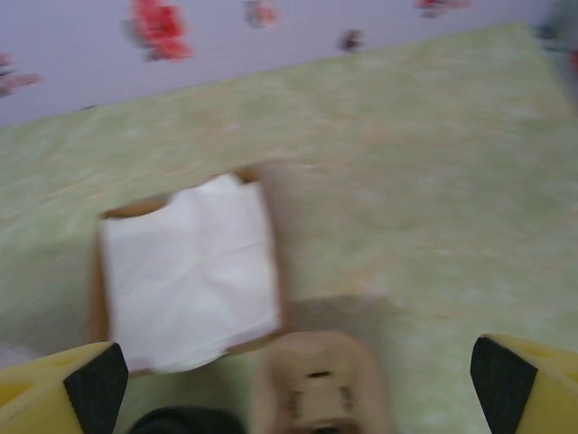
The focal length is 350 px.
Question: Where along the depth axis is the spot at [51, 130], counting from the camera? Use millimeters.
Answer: The estimated depth of the spot at [51, 130] from the camera is 640 mm.

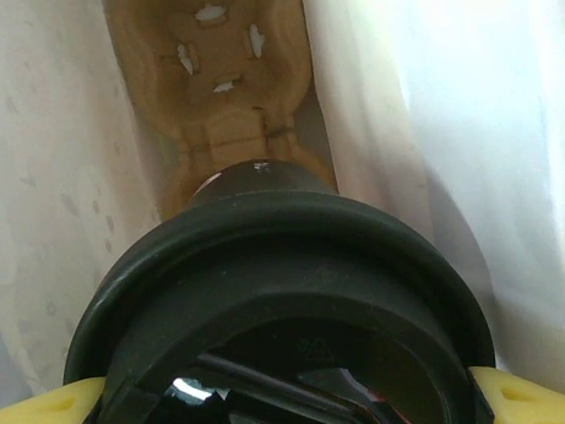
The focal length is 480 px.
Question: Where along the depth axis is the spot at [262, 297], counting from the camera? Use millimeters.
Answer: The estimated depth of the spot at [262, 297] from the camera is 72 mm.

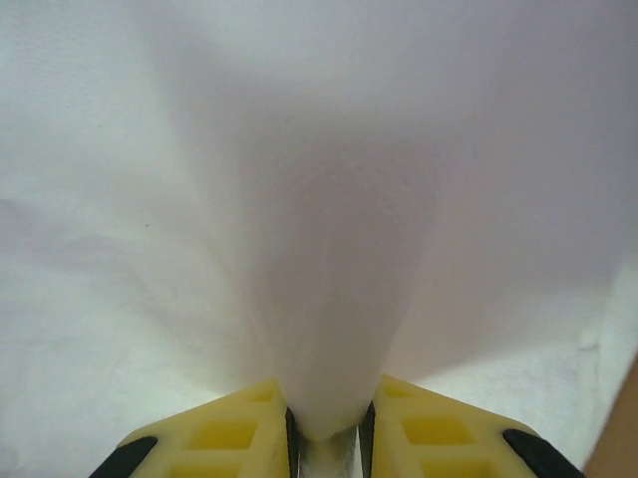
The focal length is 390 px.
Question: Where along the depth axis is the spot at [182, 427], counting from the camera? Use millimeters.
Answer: The estimated depth of the spot at [182, 427] from the camera is 67 mm.

